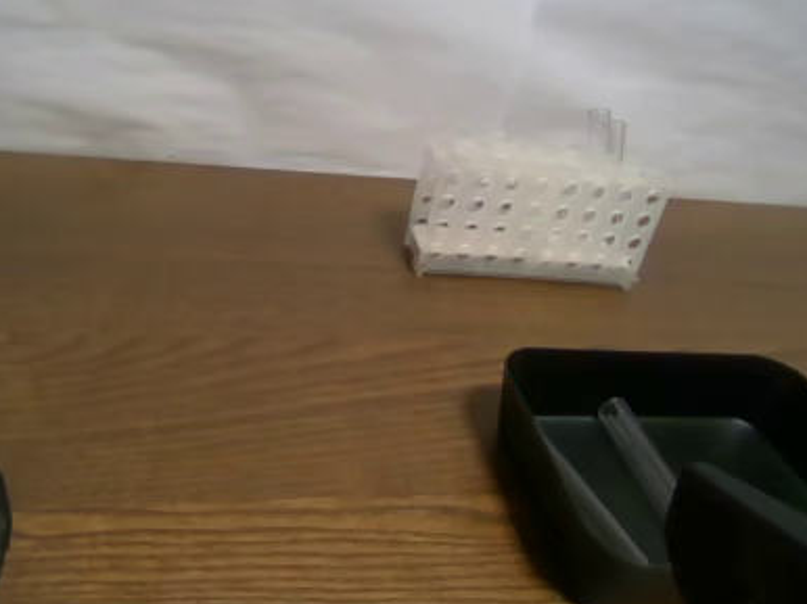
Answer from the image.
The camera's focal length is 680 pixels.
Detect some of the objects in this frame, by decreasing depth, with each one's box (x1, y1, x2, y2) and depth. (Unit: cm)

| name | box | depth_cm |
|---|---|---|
| clear test tube | [587, 109, 627, 161] | 67.1 |
| clear test tube | [598, 397, 675, 520] | 37.8 |

